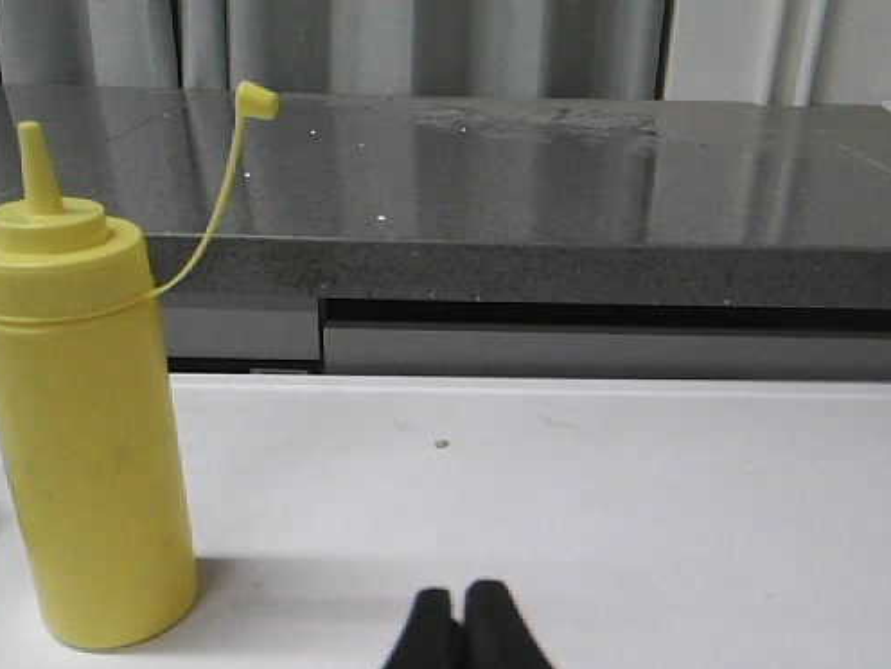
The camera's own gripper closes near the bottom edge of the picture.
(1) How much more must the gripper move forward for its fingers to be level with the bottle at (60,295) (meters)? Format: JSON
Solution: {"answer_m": 0.187}
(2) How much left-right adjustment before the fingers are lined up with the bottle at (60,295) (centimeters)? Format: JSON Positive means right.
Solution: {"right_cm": -13.5}
